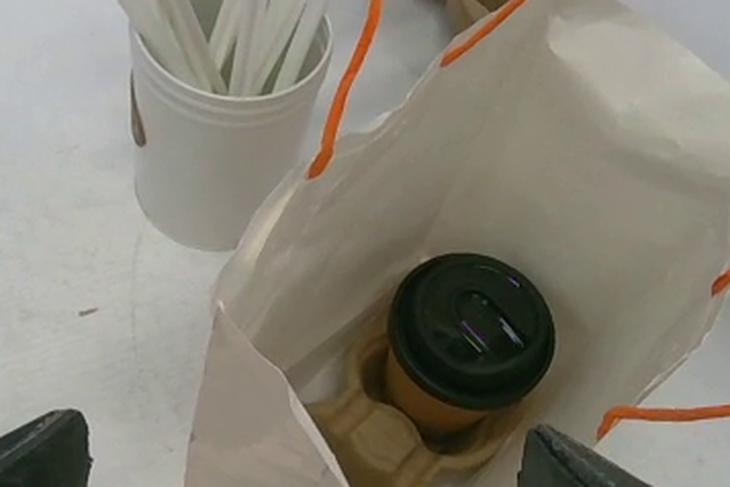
Is the paper bag @ <583, 154> leftward or rightward of the gripper? -> Right.
What's the fingertip-to-target distance if the target is the black lid @ <469, 318>, in cm? -> 27.7 centimeters.
Measured only along the gripper's pointing direction, how far away from the fingertips is the paper bag @ <583, 154>, in cm? -> 21.3 centimeters.
